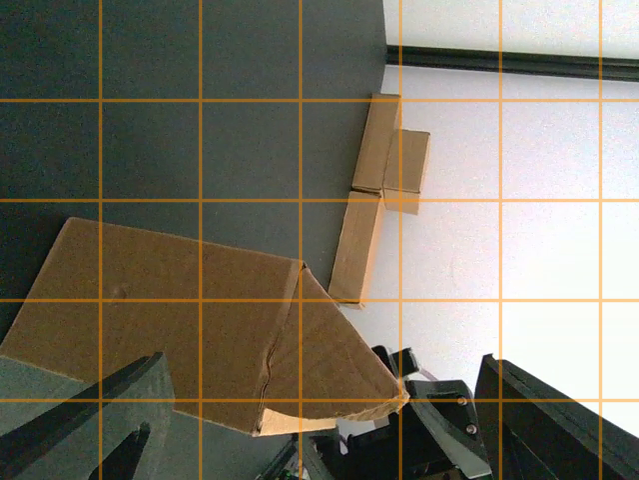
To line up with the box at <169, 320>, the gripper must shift left.
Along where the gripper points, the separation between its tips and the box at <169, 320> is 2.6 cm.
